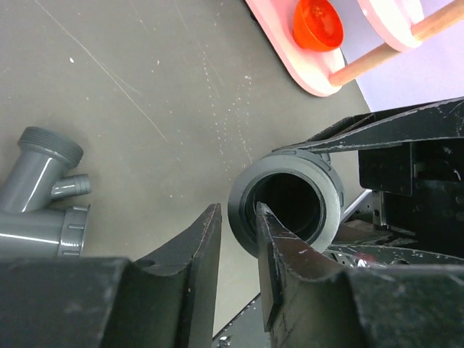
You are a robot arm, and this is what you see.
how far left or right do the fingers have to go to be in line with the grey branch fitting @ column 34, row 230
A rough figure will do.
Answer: Something like 18 centimeters to the left.
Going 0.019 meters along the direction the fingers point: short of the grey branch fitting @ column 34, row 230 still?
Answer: Yes
